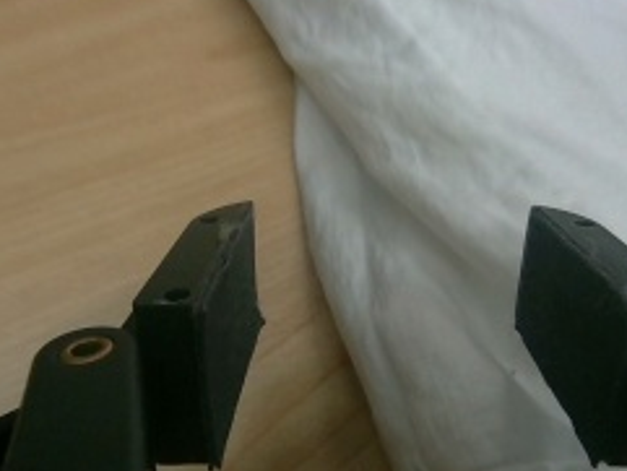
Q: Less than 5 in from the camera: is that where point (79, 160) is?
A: no
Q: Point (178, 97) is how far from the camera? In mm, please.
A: The camera is 173 mm from point (178, 97).
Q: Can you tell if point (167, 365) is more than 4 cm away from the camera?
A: yes
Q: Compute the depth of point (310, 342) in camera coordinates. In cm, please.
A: Looks like 13.8 cm.
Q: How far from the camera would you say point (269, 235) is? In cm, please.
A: Maybe 15.1 cm.
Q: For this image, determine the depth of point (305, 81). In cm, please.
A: About 17.5 cm.
